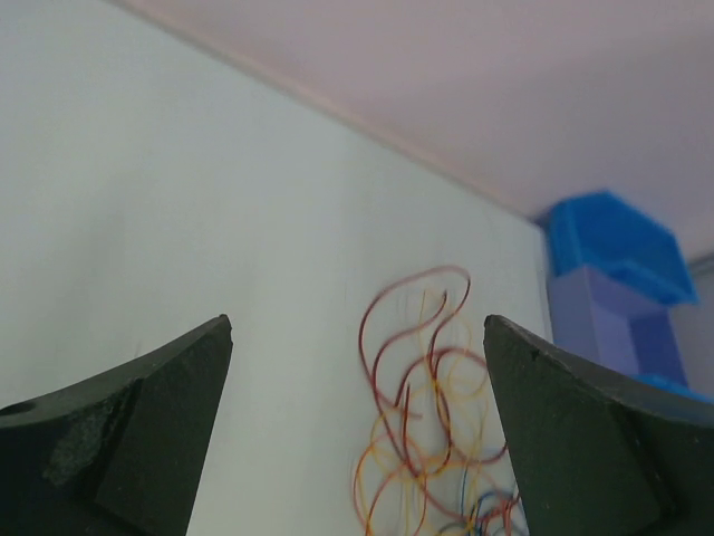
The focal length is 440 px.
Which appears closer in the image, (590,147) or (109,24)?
(109,24)

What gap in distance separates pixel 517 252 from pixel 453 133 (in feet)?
0.720

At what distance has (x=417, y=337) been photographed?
527 millimetres

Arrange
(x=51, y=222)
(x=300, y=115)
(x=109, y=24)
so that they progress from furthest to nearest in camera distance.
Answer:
(x=300, y=115)
(x=109, y=24)
(x=51, y=222)

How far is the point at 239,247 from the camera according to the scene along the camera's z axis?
17.76 inches

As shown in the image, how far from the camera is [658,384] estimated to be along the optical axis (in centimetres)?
56.6

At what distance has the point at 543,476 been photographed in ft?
0.332

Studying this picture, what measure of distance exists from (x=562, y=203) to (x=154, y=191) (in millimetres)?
652

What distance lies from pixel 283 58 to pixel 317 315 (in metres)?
0.351

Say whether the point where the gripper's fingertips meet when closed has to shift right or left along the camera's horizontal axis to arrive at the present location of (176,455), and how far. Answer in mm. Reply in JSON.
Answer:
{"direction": "left", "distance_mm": 43}

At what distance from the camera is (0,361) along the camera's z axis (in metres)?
0.313

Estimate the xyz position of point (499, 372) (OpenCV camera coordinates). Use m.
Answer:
(0.042, 0.031, 0.133)

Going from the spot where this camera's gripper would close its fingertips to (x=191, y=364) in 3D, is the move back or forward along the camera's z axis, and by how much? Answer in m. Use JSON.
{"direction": "back", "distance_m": 0.035}

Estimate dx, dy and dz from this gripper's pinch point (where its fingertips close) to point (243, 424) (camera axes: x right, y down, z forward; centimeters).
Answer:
(-10.1, 11.7, 23.3)

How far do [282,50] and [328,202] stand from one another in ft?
0.701

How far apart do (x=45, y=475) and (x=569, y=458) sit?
93mm

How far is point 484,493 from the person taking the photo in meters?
0.487

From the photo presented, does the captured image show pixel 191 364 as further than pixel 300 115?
No

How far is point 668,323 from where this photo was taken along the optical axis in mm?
738

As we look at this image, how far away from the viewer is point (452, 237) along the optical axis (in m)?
0.641

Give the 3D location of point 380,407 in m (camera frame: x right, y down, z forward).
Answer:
(0.021, 0.144, 0.462)

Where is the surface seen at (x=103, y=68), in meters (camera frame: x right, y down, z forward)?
(-0.271, -0.213, 0.453)

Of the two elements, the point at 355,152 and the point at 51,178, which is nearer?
the point at 51,178

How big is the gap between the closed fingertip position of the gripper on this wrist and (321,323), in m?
0.322

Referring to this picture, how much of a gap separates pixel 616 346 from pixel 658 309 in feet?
0.327

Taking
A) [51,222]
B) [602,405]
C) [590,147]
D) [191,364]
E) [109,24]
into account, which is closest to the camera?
[602,405]

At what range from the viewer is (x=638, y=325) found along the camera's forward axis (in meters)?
0.779
